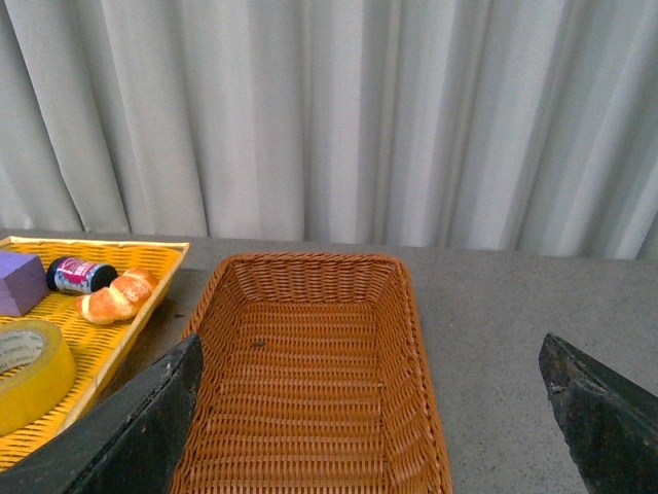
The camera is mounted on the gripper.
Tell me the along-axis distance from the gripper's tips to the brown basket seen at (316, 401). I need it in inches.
7.9 inches
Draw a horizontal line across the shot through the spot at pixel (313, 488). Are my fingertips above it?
yes
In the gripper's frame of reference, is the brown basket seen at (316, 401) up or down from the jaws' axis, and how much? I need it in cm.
26.1 centimetres down
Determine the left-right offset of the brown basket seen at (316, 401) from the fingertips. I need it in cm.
2.2 centimetres to the left
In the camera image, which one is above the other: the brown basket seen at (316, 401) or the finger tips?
the finger tips
